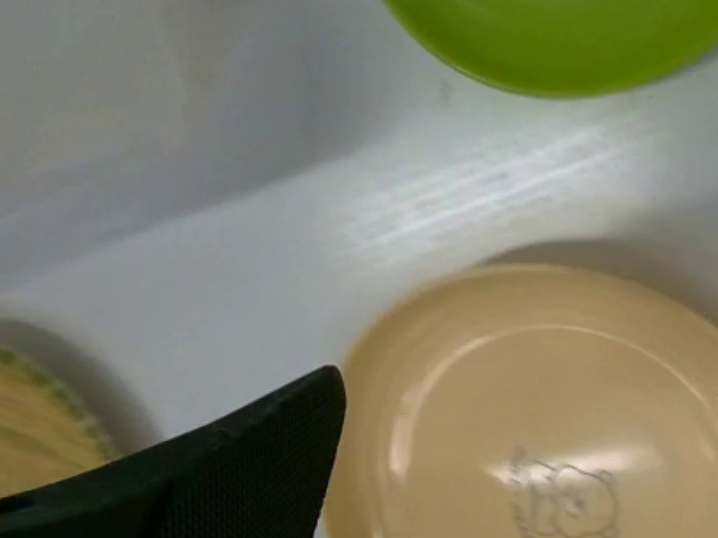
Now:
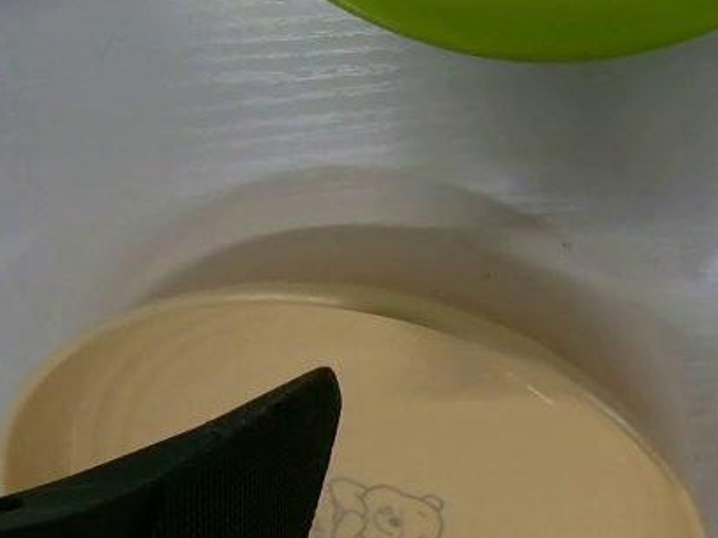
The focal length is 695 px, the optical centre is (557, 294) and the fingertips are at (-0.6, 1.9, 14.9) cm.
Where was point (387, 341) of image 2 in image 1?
[558, 330]
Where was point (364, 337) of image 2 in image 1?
[539, 327]
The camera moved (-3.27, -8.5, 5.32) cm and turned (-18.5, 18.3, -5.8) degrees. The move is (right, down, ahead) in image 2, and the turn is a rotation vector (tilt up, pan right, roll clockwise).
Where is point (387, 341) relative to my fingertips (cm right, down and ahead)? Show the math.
Match in image 1: (558, 330)
Lens distortion: small
With the camera's turn undone = (558, 330) rotated by (18.5, -18.3, 5.8) degrees = (330, 83)
Parallax in y = 83 − 341 = -258 px
Pixels from centre = 83 − 294 = -211 px
Depth = (focal length × move down − pixels from centre × move ahead) ÷ parallax = (695 × (-8.5) − (-211) × 5.32) ÷ (-258) = (-5907.5 − (-1122.52)) ÷ (-258) = -4784.98 ÷ (-258) = 18.5 cm
Right of the camera = (x − centre x) × depth ÷ focal length = (387 − 557) × 18.5 ÷ 695 = -4.5 cm
Down from the camera = (y − centre y) × depth ÷ focal length = (341 − 294) × 18.5 ÷ 695 = 1.3 cm
From the fingertips = (right, down, depth) − fingertips = (-4.5, 1.3, 18.5) − (-0.6, 1.9, 14.9) = (-3.9, -0.6, 3.6) cm
Would the fingertips close on that exact spot? no
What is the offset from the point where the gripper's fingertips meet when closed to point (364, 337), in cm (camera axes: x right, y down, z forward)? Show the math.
Match in image 1: (539, 327)
Lens distortion: small
With the camera's turn undone = (539, 327) rotated by (18.5, -18.3, 5.8) degrees = (308, 76)
Parallax in y = 76 − 337 = -261 px
Pixels from centre = 76 − 294 = -218 px
Depth = (focal length × move down − pixels from centre × move ahead) ÷ parallax = (695 × (-8.5) − (-218) × 5.32) ÷ (-261) = (-5907.5 − (-1159.76)) ÷ (-261) = -4747.74 ÷ (-261) = 18.2 cm
Right of the camera = (x − centre x) × depth ÷ focal length = (364 − 557) × 18.2 ÷ 695 = -5.1 cm
Down from the camera = (y − centre y) × depth ÷ focal length = (337 − 294) × 18.2 ÷ 695 = 1.1 cm
From the fingertips = (right, down, depth) − fingertips = (-5.1, 1.1, 18.2) − (-0.6, 1.9, 14.9) = (-4.5, -0.8, 3.3) cm
Would the fingertips close on that exact spot? no
